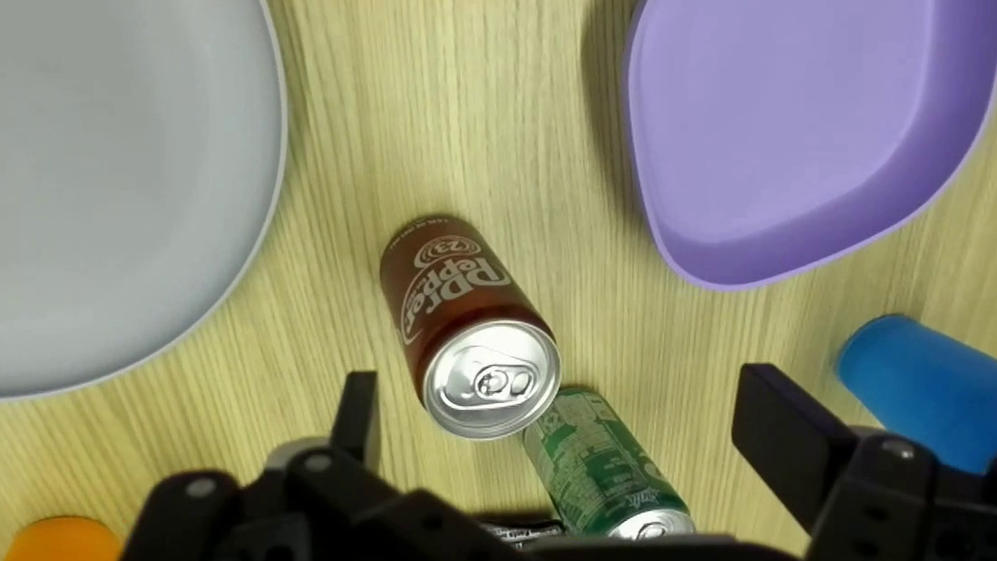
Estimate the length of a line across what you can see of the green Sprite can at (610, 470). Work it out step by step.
Physical span ≈ 5.5 cm
Edges: (557, 512), (641, 447)
Span in pixels = √((641 - 557)² + (512 - 447)²) = 106 px
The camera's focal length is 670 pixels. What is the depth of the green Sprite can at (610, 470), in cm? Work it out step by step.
Depth = focal length · physical span / span in pixels = 670 · 5.5 / 106 = 34.8 cm
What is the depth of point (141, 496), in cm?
37.4
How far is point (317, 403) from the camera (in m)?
0.365
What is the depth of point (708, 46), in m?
0.309
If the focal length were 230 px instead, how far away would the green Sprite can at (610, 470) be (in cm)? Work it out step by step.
Depth = focal length · physical span / span in pixels = 230 · 5.5 / 106 = 11.9 cm
